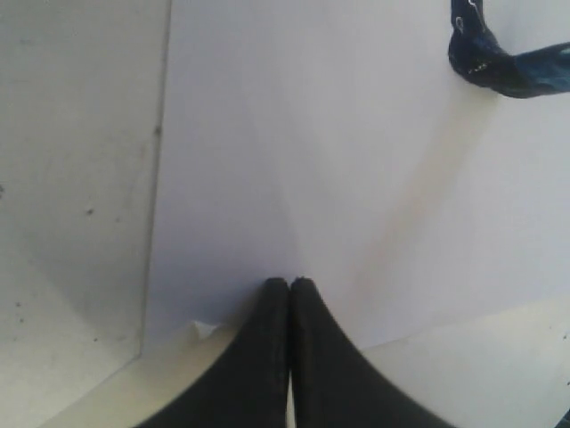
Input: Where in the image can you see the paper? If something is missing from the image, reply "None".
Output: (312, 134)
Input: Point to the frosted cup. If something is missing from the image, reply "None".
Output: None
